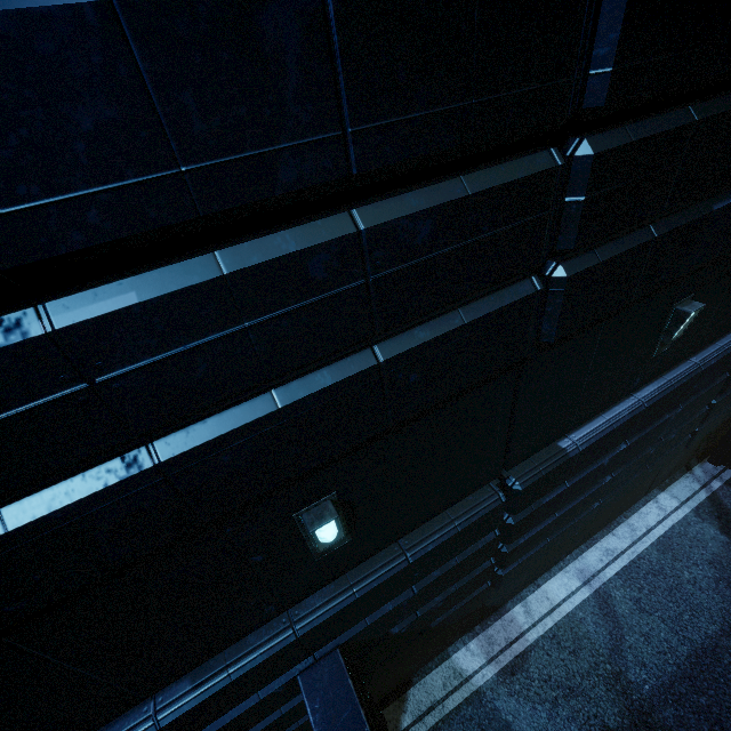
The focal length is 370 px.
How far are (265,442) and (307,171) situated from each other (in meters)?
1.63

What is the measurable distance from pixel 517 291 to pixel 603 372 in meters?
2.88

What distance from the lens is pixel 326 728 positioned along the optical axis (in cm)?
412

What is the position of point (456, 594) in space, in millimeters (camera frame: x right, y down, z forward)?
(1497, 3777, 6027)

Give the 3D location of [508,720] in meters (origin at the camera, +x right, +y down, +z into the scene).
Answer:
(2.92, 7.23, 7.45)

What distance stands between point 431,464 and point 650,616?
8718 millimetres

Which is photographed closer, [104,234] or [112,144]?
[112,144]

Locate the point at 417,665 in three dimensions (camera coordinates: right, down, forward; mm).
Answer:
(1130, 6518, 7945)

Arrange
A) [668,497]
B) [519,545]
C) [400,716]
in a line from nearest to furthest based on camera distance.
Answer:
[519,545] < [400,716] < [668,497]

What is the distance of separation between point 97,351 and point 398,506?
3339 millimetres

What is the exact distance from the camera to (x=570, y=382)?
4586 millimetres

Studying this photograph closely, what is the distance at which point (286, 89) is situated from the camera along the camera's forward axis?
1515 millimetres

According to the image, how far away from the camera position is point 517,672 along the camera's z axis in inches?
315

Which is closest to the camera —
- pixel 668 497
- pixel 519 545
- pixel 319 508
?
pixel 319 508

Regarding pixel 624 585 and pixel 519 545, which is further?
pixel 624 585

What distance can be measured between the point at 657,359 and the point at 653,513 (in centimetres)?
715

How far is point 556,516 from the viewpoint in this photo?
259 inches

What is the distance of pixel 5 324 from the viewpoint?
1.51 meters

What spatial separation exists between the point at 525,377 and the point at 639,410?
3.18 m

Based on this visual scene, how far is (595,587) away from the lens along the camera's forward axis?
9008 millimetres

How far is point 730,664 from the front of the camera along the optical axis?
300 inches

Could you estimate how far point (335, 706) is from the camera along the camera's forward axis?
4258mm

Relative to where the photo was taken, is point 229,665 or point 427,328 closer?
point 427,328
